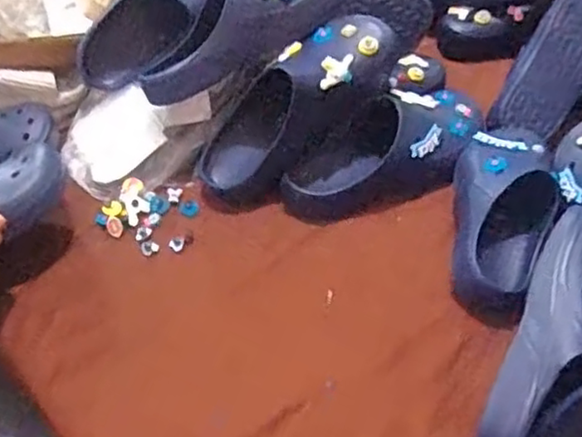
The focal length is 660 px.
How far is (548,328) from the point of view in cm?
64.2

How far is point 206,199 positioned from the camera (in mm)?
872

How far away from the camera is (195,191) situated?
876 millimetres

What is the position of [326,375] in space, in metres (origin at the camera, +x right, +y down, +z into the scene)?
(0.039, 0.172, 0.727)

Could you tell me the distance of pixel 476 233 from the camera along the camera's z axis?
0.775m

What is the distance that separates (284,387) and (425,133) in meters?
0.377

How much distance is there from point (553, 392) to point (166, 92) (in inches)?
22.43

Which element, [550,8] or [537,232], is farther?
[550,8]

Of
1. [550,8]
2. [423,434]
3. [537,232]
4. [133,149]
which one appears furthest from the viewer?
[550,8]

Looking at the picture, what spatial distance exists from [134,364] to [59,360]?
8.5 cm

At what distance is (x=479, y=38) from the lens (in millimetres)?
1081

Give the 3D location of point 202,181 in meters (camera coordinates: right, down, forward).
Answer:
(-0.118, -0.049, 0.877)

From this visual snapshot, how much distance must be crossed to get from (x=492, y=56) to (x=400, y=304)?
500mm

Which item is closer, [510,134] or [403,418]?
[403,418]

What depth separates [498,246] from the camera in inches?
30.71

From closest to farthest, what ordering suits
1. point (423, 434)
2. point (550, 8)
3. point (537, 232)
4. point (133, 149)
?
1. point (423, 434)
2. point (537, 232)
3. point (133, 149)
4. point (550, 8)

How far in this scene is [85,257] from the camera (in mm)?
805

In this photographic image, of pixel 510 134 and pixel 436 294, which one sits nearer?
pixel 436 294

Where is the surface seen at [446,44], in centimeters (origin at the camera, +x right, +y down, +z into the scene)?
(25.0, -28.2, 110.1)

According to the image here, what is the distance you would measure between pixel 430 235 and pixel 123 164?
16.42 inches

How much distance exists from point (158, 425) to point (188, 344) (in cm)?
10.0

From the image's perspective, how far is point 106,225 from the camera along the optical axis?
830 mm

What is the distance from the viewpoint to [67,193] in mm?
859
